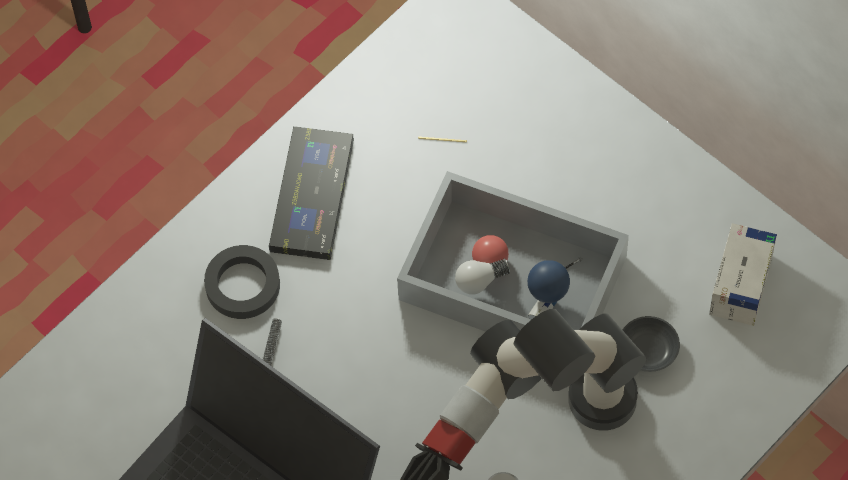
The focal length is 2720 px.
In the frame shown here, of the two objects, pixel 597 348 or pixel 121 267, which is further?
pixel 121 267

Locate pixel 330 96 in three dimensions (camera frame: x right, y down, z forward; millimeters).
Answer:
(-150, -230, 4361)

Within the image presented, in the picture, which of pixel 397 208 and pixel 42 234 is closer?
pixel 397 208

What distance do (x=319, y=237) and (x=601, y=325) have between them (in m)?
0.522

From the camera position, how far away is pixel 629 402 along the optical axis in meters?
4.068

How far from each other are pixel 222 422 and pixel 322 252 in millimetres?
323

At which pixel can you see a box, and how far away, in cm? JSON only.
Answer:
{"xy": [742, 274], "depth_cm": 411.8}

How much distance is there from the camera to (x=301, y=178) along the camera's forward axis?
4269 mm

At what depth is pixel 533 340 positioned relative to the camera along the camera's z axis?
148.61 inches

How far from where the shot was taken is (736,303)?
4109 mm

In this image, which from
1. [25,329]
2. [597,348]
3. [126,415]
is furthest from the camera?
[25,329]

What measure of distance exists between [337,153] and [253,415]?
0.497m

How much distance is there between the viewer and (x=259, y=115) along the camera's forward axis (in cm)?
531.6

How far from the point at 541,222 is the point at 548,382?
0.486 meters

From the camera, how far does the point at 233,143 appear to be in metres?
5.288

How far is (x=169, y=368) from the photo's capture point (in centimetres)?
414.9

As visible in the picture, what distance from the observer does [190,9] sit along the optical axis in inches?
213.80

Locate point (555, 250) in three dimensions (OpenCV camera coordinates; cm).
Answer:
(20.4, 1.6, 422.3)
